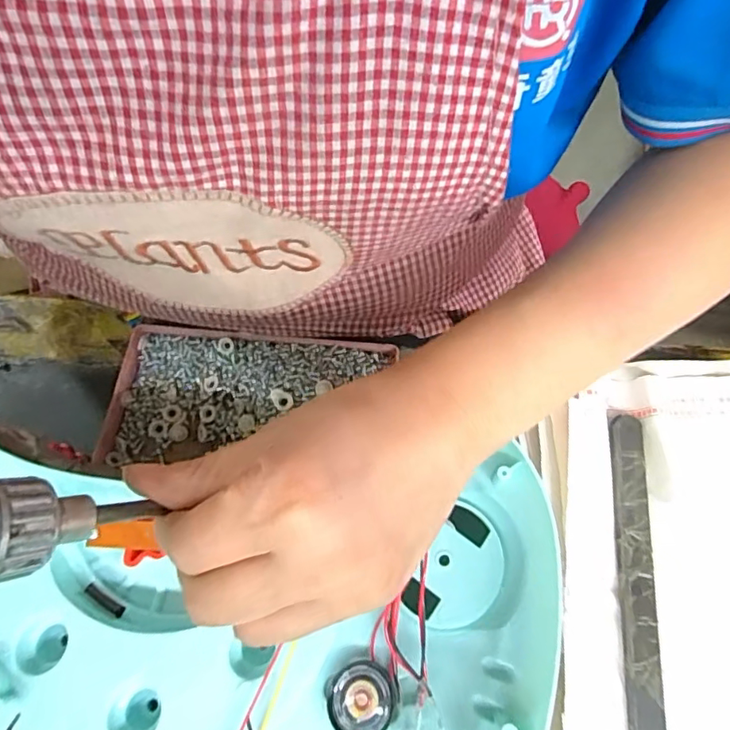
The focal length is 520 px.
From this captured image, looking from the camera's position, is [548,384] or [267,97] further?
[548,384]

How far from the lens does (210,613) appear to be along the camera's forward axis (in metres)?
0.164

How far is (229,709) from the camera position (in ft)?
0.754

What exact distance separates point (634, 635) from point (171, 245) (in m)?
0.269

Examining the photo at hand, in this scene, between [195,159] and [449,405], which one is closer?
[195,159]

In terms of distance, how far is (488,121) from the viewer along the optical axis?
0.152 m

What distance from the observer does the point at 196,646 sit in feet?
0.797

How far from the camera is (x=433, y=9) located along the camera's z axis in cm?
12.6

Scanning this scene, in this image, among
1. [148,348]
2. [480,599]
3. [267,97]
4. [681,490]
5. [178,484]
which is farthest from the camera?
[148,348]

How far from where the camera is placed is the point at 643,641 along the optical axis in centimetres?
24.3

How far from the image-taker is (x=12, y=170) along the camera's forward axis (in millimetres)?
165

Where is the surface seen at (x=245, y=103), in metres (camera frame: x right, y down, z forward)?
(-0.033, -0.073, 0.145)

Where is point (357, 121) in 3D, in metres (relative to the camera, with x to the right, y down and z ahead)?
(-0.002, -0.071, 0.149)

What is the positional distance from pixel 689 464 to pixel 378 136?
0.789 ft

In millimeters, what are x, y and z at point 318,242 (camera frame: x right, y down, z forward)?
(-18, -49, 205)

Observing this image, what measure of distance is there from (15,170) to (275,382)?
0.565ft

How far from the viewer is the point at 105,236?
0.201 meters

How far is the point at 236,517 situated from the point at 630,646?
205 millimetres

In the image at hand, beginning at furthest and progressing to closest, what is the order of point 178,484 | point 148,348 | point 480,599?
point 148,348 → point 480,599 → point 178,484

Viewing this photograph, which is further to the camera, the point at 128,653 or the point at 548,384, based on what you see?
the point at 128,653

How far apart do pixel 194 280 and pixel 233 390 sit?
10.0 centimetres

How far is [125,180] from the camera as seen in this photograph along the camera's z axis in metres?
0.165

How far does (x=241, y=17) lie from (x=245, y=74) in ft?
0.042
